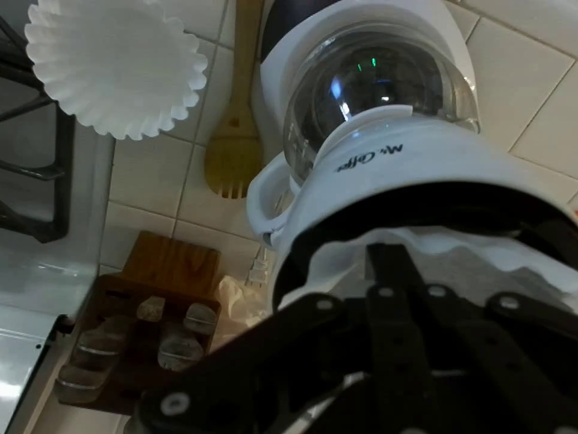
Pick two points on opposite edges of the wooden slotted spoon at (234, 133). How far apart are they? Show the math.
Actual size ≈ 18.4 cm
Edge pixels: (234, 37), (234, 199)
Size in the image = 199 - 37 = 162 px
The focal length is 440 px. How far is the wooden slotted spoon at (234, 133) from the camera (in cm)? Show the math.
Depth = focal length * actual size / size in the image = 440 * 18.4 / 162 = 50.0 cm
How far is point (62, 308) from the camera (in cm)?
56.2
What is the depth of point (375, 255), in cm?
15.7
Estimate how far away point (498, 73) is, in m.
0.46
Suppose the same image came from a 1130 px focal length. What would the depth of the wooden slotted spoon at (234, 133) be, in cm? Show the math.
Depth = focal length * actual size / size in the image = 1130 * 18.4 / 162 = 128.3 cm
